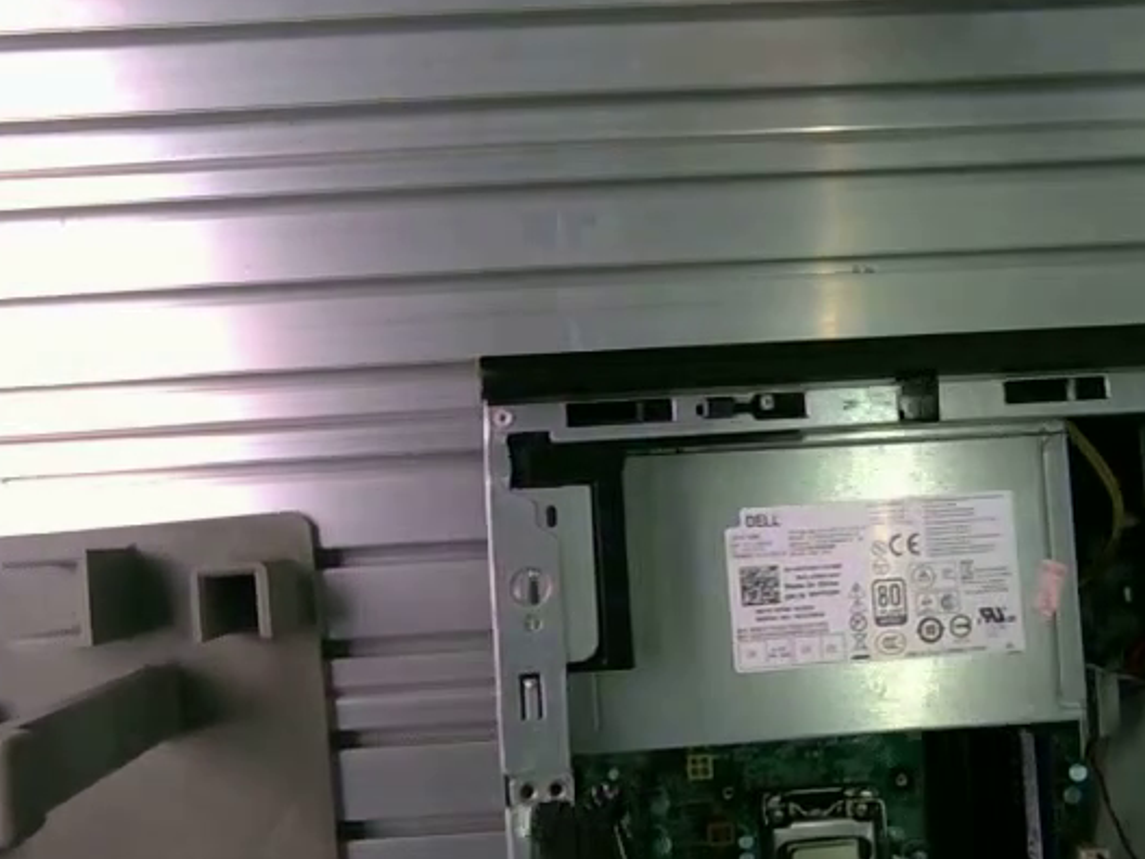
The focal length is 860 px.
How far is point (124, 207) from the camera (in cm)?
37.9
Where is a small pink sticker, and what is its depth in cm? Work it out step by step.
Location: (1050, 571)
Opposite edges: (1043, 614), (1055, 561)
Apparent size = √((1055 - 1043)² + (614 - 561)²) = 54 px
Actual size ≈ 1.4 cm
Distance = focal length × actual size / apparent size = 860 × 1.4 / 54 = 22.3 cm
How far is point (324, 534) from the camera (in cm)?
37.6
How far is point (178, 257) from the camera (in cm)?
37.8
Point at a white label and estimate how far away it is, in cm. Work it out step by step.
Location: (901, 578)
Opposite edges: (729, 591), (1019, 570)
Apparent size = √((1019 - 729)² + (591 - 570)²) = 291 px
Actual size ≈ 7.8 cm
Distance = focal length × actual size / apparent size = 860 × 7.8 / 291 = 23.1 cm
